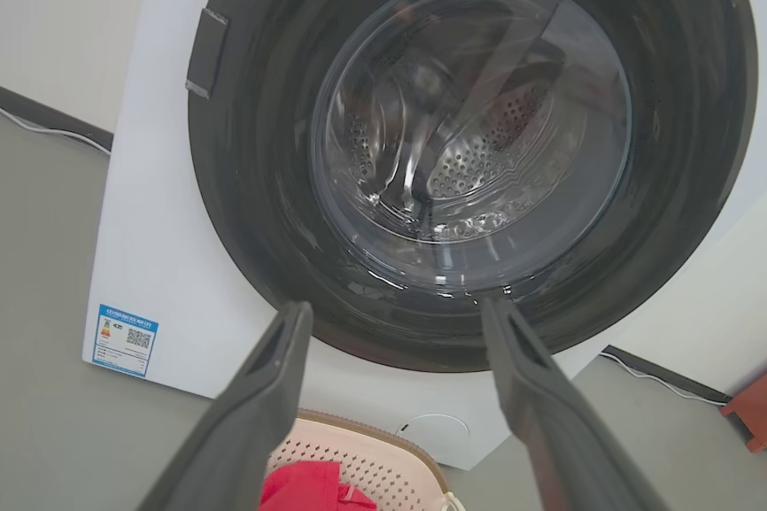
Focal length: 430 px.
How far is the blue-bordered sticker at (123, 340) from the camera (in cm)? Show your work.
True size ~ 6.8 cm
Edge pixels: (96, 334), (153, 348)
Size in the image = sqrt((153 - 96)**2 + (348 - 334)**2) = 59 px
Distance = focal length * true size / size in the image = 430 * 6.8 / 59 = 49.6 cm
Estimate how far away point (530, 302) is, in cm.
45.4
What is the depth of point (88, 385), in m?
0.53
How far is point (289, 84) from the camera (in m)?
0.36
